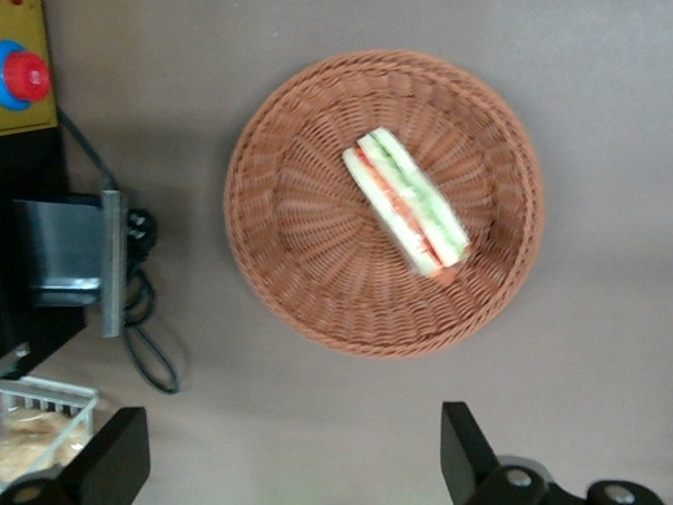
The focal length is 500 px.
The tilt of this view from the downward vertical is 22 deg.
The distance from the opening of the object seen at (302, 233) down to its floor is 44 mm.
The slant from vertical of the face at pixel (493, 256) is 30 deg.
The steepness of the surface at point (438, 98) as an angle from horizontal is 62 deg.
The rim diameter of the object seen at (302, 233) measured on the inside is 275 mm.
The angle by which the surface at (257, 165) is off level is 61 deg.
